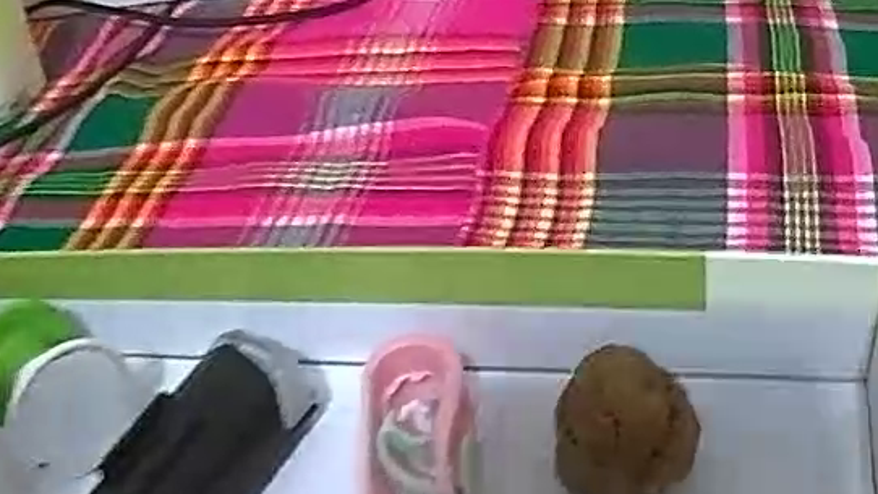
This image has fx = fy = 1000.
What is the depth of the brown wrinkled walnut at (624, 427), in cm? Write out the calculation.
Real size ≈ 2.9 cm
Edge pixels: (565, 487), (674, 379)
Size in pixels = √((674 - 565)² + (487 - 379)²) = 153 px
Depth = focal length × real size / size in pixels = 1000 × 2.9 / 153 = 19.0 cm
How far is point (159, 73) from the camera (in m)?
0.35
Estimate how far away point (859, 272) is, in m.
0.19
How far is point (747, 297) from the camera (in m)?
0.19
